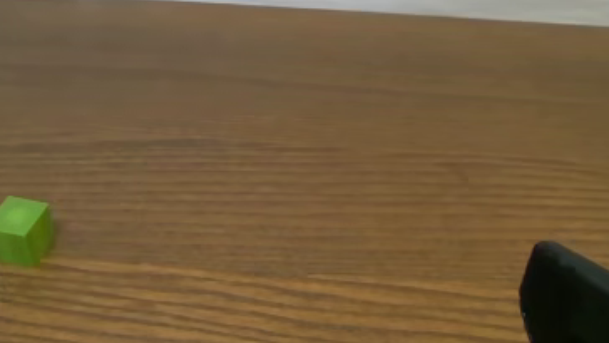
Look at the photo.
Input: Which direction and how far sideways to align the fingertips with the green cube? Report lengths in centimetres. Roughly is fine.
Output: The left/right displacement of the green cube relative to the tool tip is 14 centimetres left.
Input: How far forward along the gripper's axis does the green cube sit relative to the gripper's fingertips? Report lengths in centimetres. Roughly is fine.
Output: Along the tool axis, the green cube sits beyond the tool tip by 13 centimetres.
